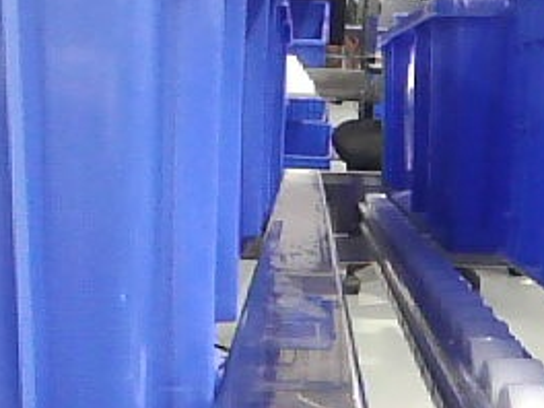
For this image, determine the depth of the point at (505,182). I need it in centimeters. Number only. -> 67.0
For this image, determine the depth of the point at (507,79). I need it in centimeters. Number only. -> 65.1
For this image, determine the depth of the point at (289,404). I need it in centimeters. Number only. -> 26.8
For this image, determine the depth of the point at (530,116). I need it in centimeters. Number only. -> 58.5
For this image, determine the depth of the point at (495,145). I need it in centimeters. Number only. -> 66.6
